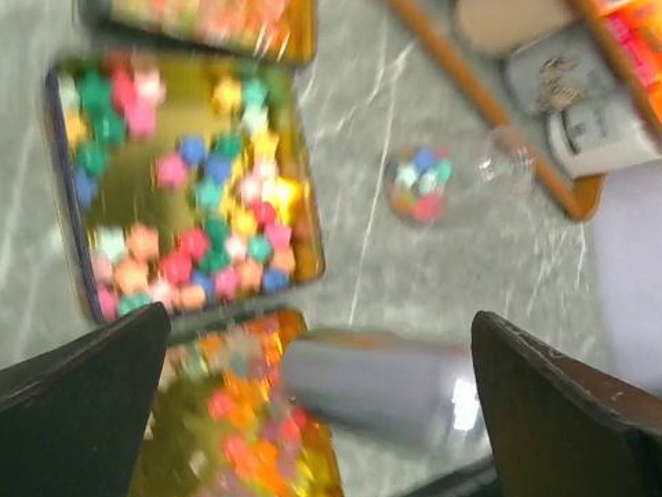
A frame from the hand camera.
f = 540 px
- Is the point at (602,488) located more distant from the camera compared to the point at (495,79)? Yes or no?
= No
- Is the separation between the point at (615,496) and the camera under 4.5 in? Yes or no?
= Yes
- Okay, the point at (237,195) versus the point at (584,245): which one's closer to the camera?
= point at (237,195)
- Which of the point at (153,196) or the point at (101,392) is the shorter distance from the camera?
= point at (101,392)
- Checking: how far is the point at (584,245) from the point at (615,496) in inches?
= 30.2
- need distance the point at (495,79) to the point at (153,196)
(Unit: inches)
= 17.8
